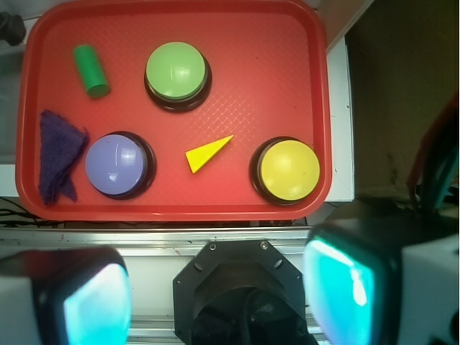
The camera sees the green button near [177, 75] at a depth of 26 cm.
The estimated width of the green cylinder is 3 cm.
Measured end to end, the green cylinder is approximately 7 cm.
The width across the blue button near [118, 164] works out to 7 cm.
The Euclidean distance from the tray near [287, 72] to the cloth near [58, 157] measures 31 cm.
